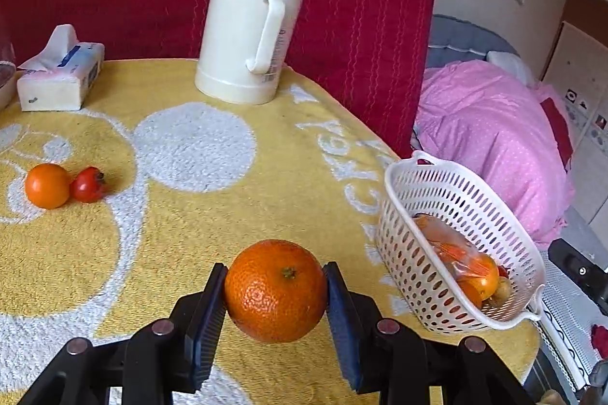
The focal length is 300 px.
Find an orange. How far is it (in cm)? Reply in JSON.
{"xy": [276, 282], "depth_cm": 9.6}
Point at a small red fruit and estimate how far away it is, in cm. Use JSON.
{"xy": [89, 188], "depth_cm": 19.9}
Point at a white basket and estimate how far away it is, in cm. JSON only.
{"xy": [445, 190], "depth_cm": 28.5}
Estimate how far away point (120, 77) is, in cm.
36.5
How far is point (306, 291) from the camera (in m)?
0.10
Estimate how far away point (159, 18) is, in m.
0.62
